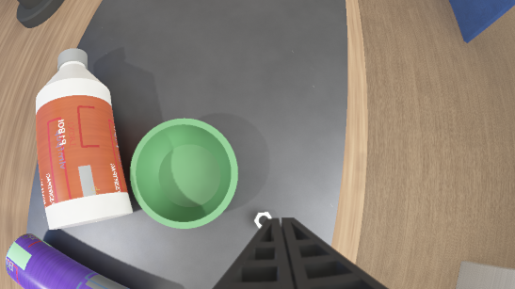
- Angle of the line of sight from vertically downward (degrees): 12
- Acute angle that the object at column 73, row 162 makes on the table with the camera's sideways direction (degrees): 71
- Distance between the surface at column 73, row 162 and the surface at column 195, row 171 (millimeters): 95
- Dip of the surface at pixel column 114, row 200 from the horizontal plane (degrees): 68
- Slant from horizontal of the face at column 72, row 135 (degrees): 29
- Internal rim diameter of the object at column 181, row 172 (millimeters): 70
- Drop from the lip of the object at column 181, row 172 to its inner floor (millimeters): 29
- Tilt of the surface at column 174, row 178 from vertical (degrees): 90
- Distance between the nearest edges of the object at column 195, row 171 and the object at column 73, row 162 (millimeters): 7
